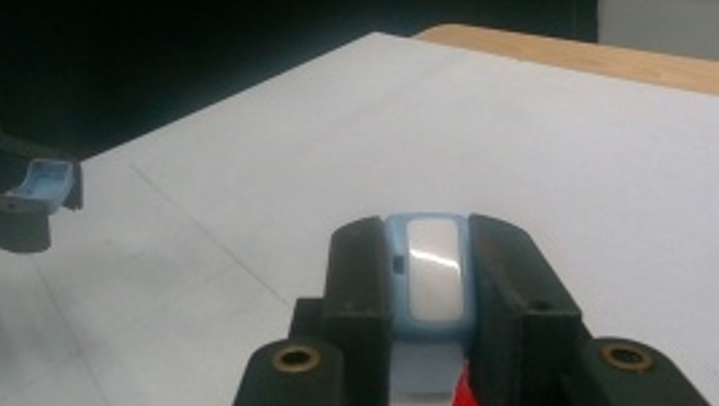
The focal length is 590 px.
Looking at point <696, 149> and point <289, 149>, the one further back is point <289, 149>.
In camera coordinates, point <604, 125> has a depth of 0.37 m.
Point <179, 125> has a depth from the camera of 0.52 m.
In camera coordinates, point <1, 151> has a depth of 0.26 m.
Of point <100, 305> and point <639, 79>, the one with the larger depth is point <639, 79>.
The 3D distance between point <100, 305> and point <289, 149> comes to 0.18 m.
Point <1, 151> lies at a distance from point <179, 125> of about 0.27 m.
